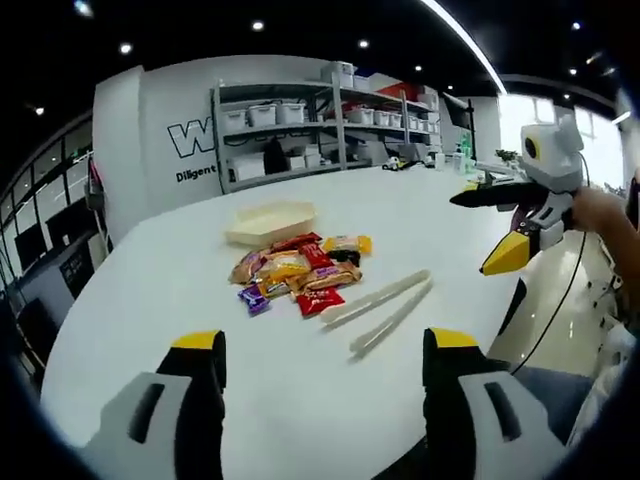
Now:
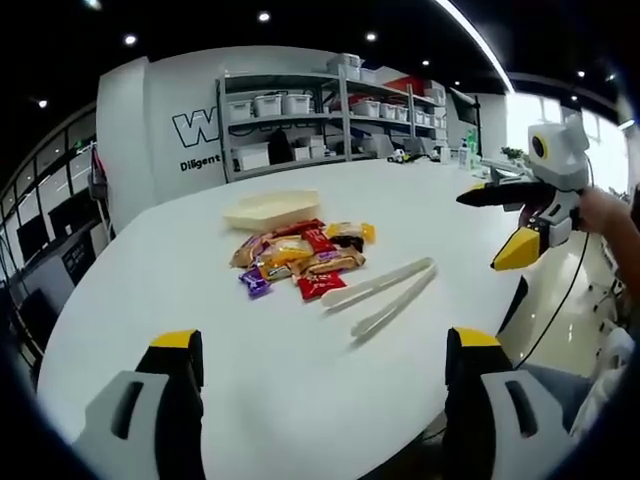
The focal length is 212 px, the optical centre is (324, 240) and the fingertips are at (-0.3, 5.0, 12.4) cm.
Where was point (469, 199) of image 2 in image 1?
[463, 200]
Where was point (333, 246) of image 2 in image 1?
[330, 261]
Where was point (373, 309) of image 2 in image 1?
[371, 324]
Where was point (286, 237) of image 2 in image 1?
[283, 252]
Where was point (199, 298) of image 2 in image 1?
[200, 315]
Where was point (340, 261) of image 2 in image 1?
[337, 277]
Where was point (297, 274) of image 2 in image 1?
[295, 291]
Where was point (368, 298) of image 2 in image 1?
[366, 313]
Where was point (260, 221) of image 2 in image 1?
[258, 236]
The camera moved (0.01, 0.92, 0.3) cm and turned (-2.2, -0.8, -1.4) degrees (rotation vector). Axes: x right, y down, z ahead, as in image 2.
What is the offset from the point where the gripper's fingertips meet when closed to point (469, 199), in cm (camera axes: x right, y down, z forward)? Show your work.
Same point in image 1: (463, 200)
Lens distortion: too large to triangulate
Depth ≈ 22.2 cm
Right of the camera ≈ 18.7 cm
Down from the camera ≈ -5.2 cm
From the fingertips = (right, down, depth) − fingertips = (18.7, -5.2, 22.2) − (-0.3, 5.0, 12.4) = (19.0, -10.2, 9.8) cm
Between the fingers? no
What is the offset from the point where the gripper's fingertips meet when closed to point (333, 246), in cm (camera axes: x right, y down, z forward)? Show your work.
Same point in image 1: (330, 261)
Lens distortion: small
Corrected for the turn = (330, 261) rotated by (2.2, 0.8, 1.4) degrees = (333, 253)
Disparity in y = 253 − 246 = 7 px, too small to triangulate
Depth ≈ 27.1 cm
Right of the camera = (x − centre x) × depth / focal length = (333 − 324) × 27.1 / 212 = 1.2 cm
Down from the camera = (y − centre y) × depth / focal length = (246 − 240) × 27.1 / 212 = 0.8 cm
From the fingertips = (right, down, depth) − fingertips = (1.2, 0.8, 27.1) − (-0.3, 5.0, 12.4) = (1.5, -4.2, 14.7) cm
Between the fingers? no
